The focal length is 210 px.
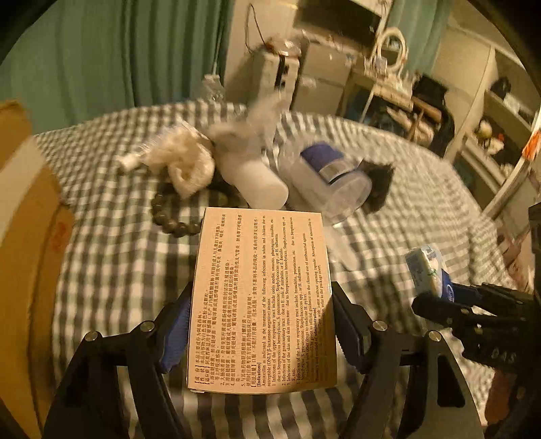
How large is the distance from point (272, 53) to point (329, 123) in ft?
4.15

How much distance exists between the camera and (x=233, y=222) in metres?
0.12

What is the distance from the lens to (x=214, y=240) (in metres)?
0.11

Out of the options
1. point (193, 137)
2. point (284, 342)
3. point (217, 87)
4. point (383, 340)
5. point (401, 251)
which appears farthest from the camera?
point (217, 87)

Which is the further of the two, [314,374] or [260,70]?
[260,70]

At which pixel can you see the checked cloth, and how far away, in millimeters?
(112, 257), 144 millimeters

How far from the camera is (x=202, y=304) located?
0.09m

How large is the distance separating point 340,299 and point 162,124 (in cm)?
28.7

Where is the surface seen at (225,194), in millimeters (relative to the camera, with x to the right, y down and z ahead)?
(-37, -36, 200)

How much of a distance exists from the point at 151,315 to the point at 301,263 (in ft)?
0.36

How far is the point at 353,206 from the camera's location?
19.0 centimetres

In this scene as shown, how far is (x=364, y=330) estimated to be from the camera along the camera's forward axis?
0.07 m

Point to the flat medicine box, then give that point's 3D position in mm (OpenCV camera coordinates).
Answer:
(262,301), at (0, 34, 98)

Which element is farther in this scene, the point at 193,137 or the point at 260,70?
the point at 260,70

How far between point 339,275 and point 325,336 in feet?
0.28

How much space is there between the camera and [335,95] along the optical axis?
132.5 centimetres

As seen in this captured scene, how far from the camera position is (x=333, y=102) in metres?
1.37

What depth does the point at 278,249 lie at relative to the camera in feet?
0.37

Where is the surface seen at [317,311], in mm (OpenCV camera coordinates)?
(28, 41, 97)

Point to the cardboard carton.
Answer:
(24,257)
